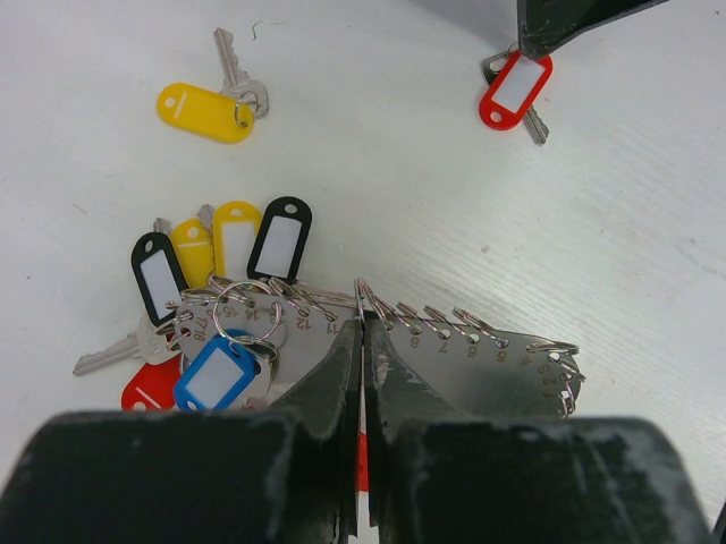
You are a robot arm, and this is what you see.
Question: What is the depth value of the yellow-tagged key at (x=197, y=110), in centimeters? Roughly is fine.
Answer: 21 centimeters

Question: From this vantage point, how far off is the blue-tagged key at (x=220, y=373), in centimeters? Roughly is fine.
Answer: 17 centimeters

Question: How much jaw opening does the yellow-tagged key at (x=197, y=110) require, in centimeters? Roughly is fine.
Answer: 2 centimeters

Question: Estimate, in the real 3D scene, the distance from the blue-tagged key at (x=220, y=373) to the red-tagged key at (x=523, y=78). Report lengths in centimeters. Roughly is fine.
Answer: 20 centimeters

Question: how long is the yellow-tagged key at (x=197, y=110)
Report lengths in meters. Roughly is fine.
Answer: 0.05 meters

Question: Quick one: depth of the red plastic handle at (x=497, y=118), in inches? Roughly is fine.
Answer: 9 inches

